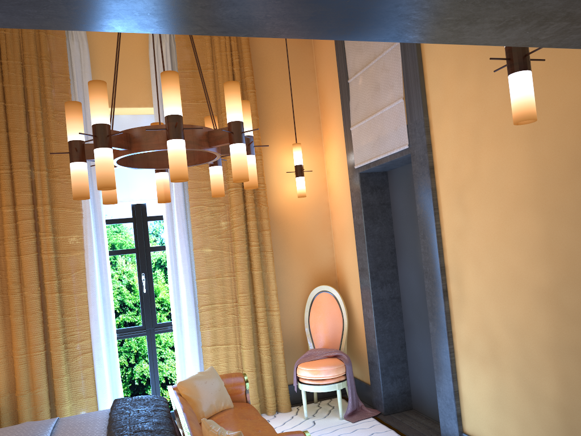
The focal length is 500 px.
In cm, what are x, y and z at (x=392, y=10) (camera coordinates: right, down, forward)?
(24, -51, 117)

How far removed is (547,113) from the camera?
2.55m

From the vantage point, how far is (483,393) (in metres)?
3.21

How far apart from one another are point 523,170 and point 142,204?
3485 millimetres

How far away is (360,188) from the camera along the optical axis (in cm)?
450

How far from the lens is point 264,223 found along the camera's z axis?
190 inches

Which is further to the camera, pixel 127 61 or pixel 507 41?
pixel 127 61

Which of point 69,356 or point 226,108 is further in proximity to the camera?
point 69,356

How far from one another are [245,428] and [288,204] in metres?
2.40

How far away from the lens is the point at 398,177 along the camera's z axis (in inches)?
174

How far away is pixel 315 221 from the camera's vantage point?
5208 mm

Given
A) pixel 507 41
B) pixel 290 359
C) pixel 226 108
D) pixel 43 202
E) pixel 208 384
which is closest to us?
pixel 507 41

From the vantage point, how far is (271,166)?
509 centimetres

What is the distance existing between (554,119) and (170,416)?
2.83m

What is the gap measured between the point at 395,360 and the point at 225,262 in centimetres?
179

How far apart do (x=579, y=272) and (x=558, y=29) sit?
4.80 feet

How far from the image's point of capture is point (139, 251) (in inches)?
191

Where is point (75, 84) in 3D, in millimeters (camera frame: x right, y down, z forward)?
(-1897, -1265, 4432)

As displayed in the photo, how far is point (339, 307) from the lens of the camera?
16.2 feet

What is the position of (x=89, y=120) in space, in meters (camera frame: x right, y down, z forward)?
(-1.79, -0.96, 4.47)

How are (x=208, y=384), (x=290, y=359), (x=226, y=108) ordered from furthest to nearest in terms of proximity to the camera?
1. (x=290, y=359)
2. (x=208, y=384)
3. (x=226, y=108)

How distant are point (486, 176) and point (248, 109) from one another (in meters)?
1.48

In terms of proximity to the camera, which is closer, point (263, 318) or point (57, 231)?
point (57, 231)
